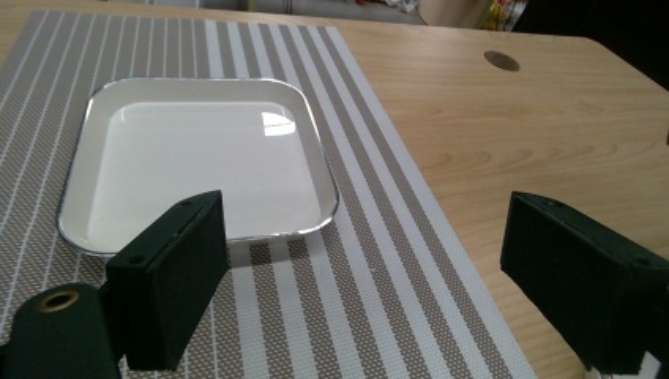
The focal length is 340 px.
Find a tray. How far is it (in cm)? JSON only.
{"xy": [198, 158], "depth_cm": 23.7}
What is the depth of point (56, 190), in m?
0.200
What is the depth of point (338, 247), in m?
0.214
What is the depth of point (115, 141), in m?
0.232
